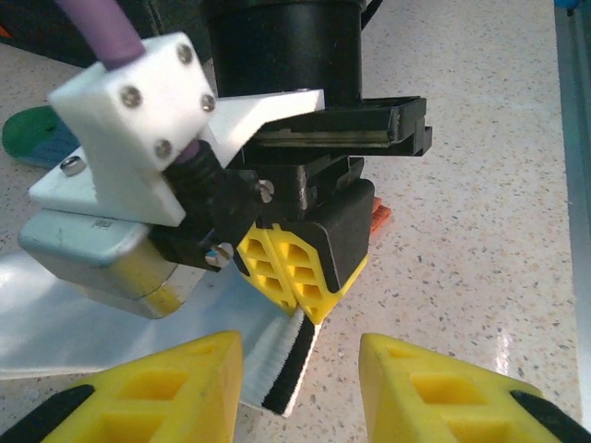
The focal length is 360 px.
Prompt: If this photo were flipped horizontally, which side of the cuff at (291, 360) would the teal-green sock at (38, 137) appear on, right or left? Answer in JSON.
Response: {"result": "right"}

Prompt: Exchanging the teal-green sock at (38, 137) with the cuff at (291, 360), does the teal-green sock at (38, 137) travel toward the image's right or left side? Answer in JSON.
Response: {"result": "right"}

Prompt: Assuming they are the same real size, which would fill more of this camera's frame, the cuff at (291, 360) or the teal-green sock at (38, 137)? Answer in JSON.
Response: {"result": "the cuff"}

